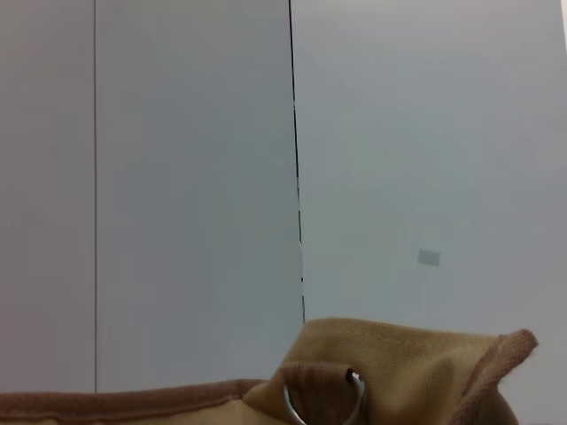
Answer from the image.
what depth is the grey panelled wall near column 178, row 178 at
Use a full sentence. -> In camera coordinates, the grey panelled wall near column 178, row 178 has a depth of 62.2 cm.
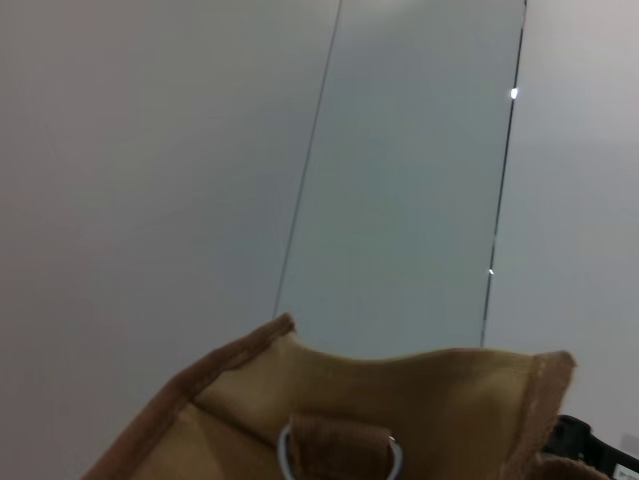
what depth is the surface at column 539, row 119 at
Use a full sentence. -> In camera coordinates, the surface at column 539, row 119 has a depth of 89.7 cm.
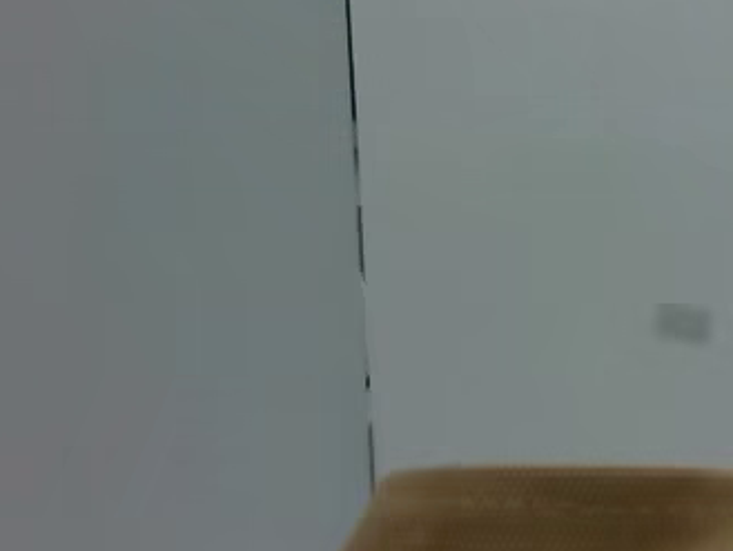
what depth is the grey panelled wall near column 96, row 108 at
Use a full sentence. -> In camera coordinates, the grey panelled wall near column 96, row 108 has a depth of 64.3 cm.
